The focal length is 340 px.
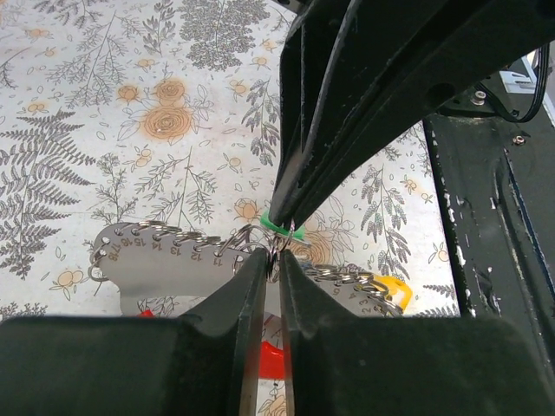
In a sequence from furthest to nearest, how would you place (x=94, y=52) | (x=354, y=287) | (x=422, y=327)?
(x=94, y=52)
(x=354, y=287)
(x=422, y=327)

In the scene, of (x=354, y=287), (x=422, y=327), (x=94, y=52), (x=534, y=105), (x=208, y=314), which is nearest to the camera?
(x=422, y=327)

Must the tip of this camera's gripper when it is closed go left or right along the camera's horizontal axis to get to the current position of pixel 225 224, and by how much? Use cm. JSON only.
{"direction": "left", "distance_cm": 3.7}

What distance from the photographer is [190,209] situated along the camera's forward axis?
25.7cm

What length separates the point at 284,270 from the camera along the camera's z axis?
0.377 feet

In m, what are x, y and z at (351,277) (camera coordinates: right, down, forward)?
(0.035, 0.032, 0.165)

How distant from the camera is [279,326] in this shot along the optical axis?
214 mm

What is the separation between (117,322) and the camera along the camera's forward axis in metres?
0.034

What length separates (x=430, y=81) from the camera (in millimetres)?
94

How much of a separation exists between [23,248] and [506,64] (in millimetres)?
288

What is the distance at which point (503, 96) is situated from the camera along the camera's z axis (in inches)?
12.69

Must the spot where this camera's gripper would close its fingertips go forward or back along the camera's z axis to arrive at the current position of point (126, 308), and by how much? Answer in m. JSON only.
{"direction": "forward", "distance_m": 0.047}

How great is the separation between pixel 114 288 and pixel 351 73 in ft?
0.669

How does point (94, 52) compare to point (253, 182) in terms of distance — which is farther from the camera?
point (94, 52)

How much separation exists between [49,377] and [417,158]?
11.90 inches

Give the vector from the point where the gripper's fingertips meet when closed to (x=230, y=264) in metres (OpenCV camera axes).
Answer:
(-0.019, 0.006, 0.010)

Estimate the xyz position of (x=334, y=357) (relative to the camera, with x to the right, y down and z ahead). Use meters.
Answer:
(0.005, 0.014, 0.032)

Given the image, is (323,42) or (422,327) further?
(323,42)

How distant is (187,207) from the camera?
0.257 meters

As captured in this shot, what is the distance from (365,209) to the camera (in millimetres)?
263

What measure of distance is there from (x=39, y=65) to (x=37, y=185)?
15.1cm

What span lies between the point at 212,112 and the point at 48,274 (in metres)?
0.183

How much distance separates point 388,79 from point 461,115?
0.866ft

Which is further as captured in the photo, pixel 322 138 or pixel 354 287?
pixel 354 287

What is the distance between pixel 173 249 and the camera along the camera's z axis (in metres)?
0.158

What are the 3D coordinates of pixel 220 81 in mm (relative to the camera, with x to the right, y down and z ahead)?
(-58, -127, 328)

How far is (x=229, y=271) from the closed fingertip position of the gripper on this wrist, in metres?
0.025
